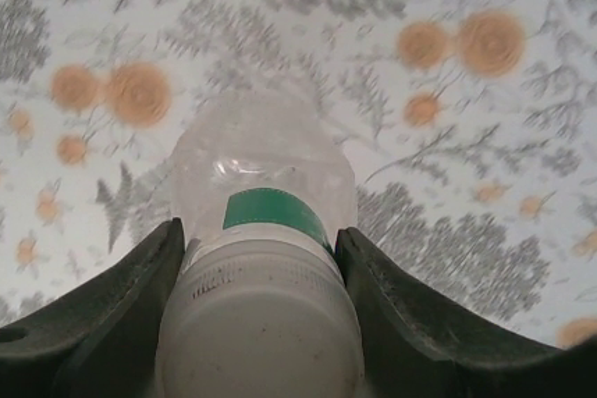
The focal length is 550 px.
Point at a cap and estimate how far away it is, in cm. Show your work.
Position in the image: (260, 368)
Edges: (157, 352), (361, 352)
Span in pixels = 361 − 157 = 204 px
Actual span ≈ 3.9 cm
Depth = focal length × actual span ÷ span in pixels = 550 × 3.9 ÷ 204 = 10.5 cm
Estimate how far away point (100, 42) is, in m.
0.34
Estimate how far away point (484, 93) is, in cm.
33.1
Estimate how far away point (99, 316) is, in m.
0.08
